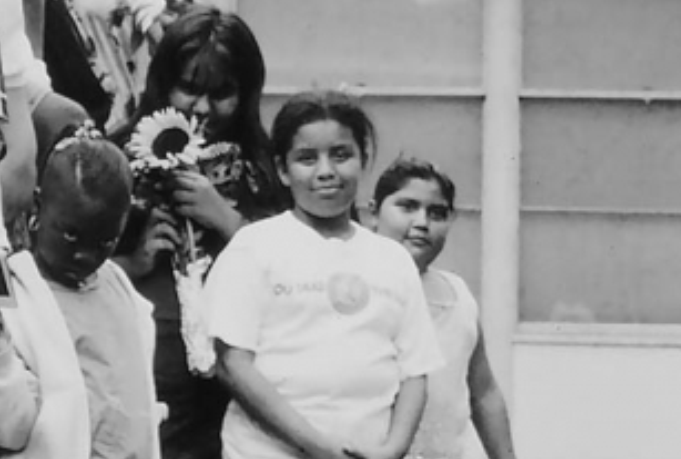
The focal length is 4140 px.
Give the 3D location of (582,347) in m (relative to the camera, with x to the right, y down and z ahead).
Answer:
(0.95, 0.46, 16.33)

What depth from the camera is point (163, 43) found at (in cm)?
779

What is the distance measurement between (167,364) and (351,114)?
583 millimetres

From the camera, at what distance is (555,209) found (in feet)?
54.0

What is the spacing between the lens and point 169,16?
8099mm

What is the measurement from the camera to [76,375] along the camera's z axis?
6714mm

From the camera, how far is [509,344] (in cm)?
1631

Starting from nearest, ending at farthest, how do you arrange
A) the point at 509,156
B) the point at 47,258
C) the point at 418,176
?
the point at 47,258 → the point at 418,176 → the point at 509,156

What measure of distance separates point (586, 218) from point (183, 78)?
884 cm

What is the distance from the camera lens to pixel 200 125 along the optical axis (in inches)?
304

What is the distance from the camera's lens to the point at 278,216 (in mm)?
7829

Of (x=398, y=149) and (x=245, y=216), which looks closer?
(x=245, y=216)

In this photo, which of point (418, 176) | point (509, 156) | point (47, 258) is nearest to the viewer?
point (47, 258)

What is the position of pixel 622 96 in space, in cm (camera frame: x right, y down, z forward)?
(112, -53, 1642)

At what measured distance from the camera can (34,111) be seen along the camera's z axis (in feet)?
23.4

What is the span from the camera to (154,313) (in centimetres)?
770

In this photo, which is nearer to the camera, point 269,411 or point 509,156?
point 269,411

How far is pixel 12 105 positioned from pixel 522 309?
970 centimetres

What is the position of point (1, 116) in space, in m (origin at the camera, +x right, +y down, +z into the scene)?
(-0.53, -0.18, 6.44)

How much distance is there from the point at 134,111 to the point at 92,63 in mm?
309

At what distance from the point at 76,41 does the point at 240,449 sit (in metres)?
0.97

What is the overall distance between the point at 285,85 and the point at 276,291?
896 cm
